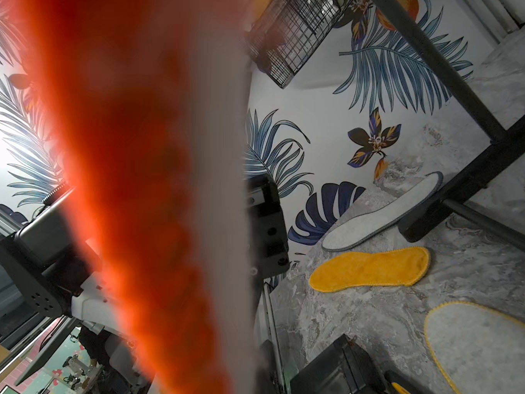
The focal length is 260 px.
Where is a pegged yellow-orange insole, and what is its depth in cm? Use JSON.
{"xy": [398, 267], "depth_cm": 36.8}
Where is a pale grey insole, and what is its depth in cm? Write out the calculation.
Position in the image: (367, 224)
Opposite edges: (324, 248), (441, 182)
Size in pixels = √((441 − 324)² + (248 − 182)²) = 134 px
Real size ≈ 24.3 cm
Distance from the camera = focal length × real size ÷ size in pixels = 260 × 24.3 ÷ 134 = 47.1 cm
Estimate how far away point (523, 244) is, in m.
0.249
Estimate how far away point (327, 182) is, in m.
0.647
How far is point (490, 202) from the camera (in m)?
0.320
